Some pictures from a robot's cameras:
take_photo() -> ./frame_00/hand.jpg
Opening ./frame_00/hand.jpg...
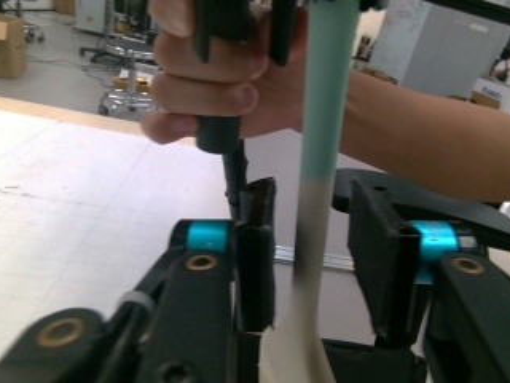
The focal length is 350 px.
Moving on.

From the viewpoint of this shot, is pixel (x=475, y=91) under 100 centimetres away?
No
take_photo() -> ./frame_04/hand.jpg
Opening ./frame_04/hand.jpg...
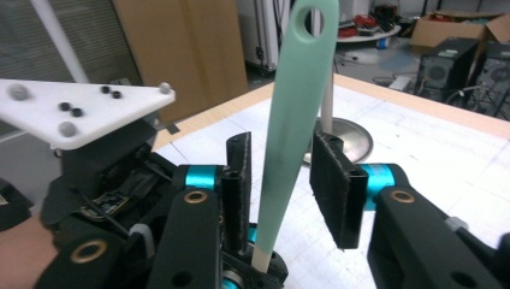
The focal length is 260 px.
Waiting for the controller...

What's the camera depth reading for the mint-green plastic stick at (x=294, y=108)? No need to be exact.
The depth is 9 centimetres.
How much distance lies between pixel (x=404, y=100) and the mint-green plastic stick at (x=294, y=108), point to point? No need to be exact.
Straight line: 54 centimetres.
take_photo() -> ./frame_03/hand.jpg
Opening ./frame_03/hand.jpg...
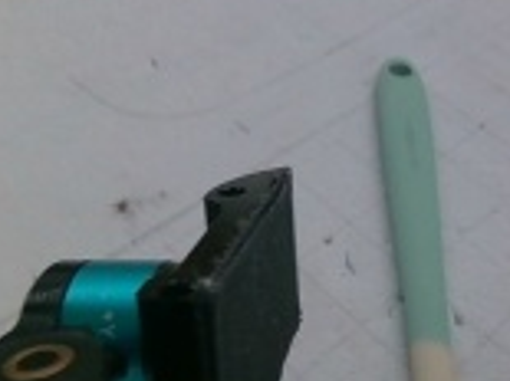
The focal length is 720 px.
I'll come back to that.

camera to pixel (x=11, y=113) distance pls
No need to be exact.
Somewhere near 22 centimetres.
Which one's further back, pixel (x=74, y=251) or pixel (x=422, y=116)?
That's pixel (x=422, y=116).
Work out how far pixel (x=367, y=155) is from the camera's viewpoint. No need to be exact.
I'd say 21 centimetres.
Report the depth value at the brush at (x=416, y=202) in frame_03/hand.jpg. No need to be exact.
Around 19 centimetres.
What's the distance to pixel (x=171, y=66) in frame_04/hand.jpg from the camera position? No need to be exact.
Maybe 163 centimetres.
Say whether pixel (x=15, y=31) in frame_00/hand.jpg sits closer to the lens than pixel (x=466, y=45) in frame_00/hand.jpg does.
Yes
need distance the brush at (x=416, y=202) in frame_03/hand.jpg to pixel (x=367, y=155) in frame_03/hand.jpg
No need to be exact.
Just about 2 centimetres.
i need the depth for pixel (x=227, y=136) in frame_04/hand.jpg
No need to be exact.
49 centimetres, roughly.
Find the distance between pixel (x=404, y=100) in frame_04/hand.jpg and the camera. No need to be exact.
Estimated at 54 centimetres.
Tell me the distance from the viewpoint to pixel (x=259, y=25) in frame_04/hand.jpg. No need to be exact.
Around 205 centimetres.
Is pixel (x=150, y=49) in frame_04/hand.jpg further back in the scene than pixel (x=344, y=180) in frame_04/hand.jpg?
Yes
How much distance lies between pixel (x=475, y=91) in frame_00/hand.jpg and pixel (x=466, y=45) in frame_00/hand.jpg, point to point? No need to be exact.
Around 54 centimetres.
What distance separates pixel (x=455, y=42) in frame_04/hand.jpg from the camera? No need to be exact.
I'd say 154 centimetres.
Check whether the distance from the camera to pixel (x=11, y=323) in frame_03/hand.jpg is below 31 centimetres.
Yes
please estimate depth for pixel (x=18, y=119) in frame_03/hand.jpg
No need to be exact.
It's roughly 22 centimetres from the lens.
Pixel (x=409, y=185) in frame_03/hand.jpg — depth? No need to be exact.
Somewhere near 19 centimetres.
